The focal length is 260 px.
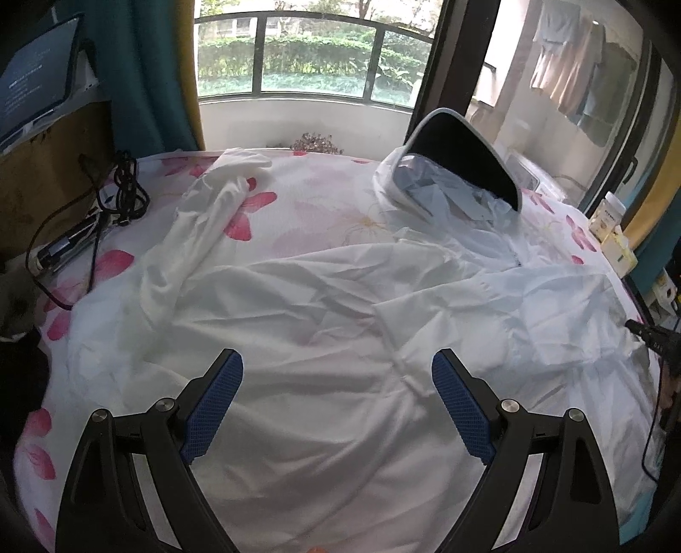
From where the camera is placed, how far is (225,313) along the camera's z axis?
174mm

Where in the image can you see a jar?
(611, 213)

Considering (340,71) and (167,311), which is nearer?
(167,311)

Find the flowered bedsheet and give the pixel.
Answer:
(307, 192)

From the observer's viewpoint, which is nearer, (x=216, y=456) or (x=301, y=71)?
(x=216, y=456)

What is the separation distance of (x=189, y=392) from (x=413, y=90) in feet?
6.842

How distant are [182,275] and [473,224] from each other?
0.293 metres

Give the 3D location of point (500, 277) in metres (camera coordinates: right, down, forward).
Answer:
(0.155, -0.002, 0.215)

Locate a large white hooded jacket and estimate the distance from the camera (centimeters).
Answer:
[298, 298], 18.9 centimeters

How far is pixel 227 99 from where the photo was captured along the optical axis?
125.9 centimetres

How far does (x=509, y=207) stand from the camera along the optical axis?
314mm

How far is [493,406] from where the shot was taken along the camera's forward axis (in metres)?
0.069

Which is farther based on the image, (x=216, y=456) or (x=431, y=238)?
(x=431, y=238)

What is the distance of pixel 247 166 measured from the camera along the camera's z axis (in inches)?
10.73

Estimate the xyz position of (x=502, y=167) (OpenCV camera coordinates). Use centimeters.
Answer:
(23.1, -15.6, 28.9)

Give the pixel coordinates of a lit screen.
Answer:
(38, 81)

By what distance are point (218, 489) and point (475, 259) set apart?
0.889 ft

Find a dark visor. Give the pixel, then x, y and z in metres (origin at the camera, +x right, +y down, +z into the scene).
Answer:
(460, 158), at (0.173, -0.171, 0.311)

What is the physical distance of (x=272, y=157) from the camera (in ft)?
1.042

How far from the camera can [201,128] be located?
0.272 metres

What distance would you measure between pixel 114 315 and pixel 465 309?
0.903ft

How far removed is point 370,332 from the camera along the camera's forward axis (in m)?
0.169
